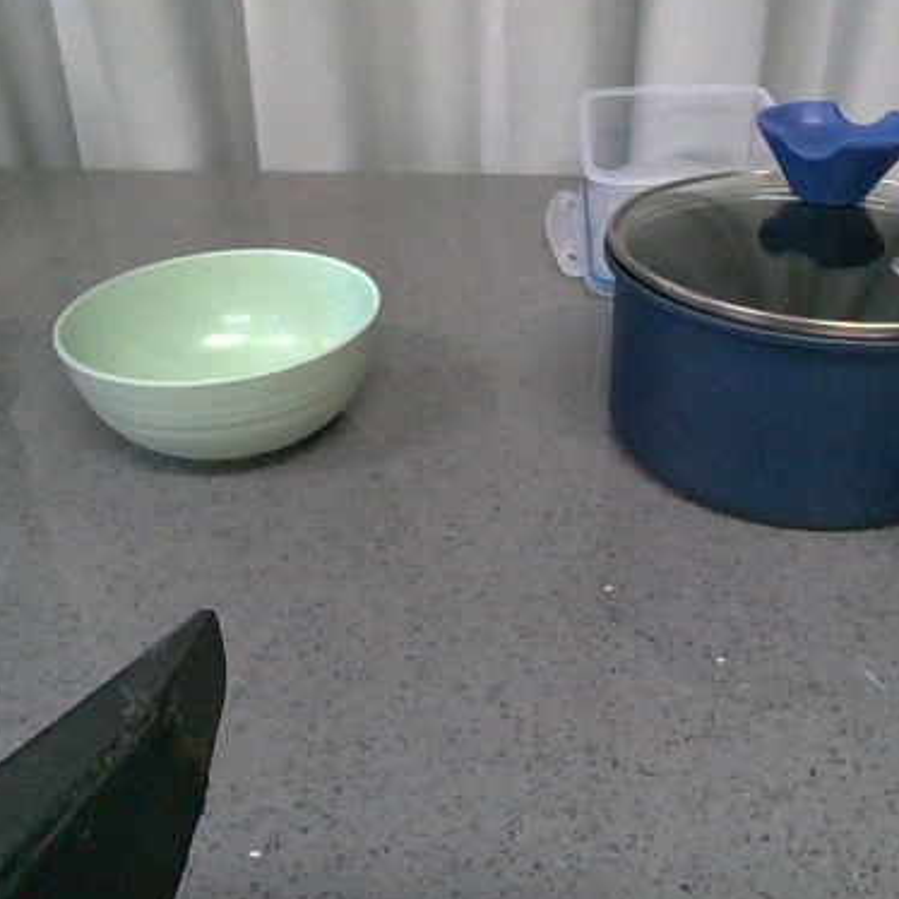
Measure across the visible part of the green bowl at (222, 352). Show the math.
Physical span ≈ 12.3 cm
Opposite edges: (58, 354), (368, 354)
Span in the image = 368 − 58 = 310 px
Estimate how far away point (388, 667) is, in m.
0.305
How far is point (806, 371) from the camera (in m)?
0.325
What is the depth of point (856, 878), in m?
0.241
